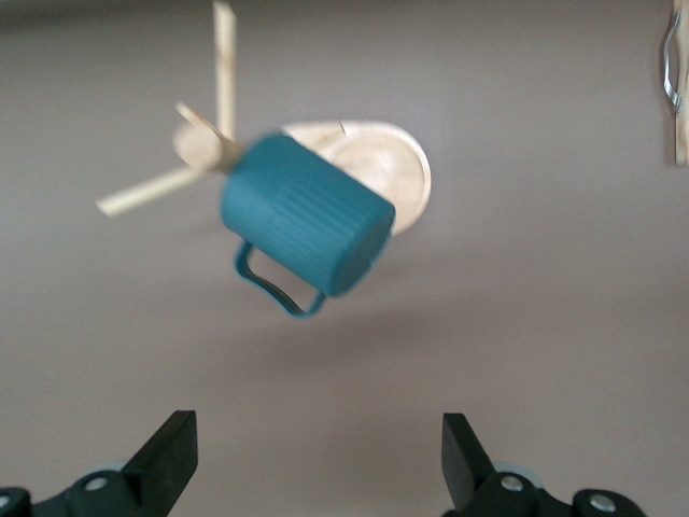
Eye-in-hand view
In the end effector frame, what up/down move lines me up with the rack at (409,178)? 13.5 centimeters up
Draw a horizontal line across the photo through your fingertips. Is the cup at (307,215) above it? yes
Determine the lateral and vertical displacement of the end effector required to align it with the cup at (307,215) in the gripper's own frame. 1.4 centimeters to the left; 8.3 centimeters up
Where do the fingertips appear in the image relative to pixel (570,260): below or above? below
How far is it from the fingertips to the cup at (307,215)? 12.4 centimeters
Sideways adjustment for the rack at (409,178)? 8.5 centimeters to the right
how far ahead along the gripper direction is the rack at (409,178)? 35.5 centimeters
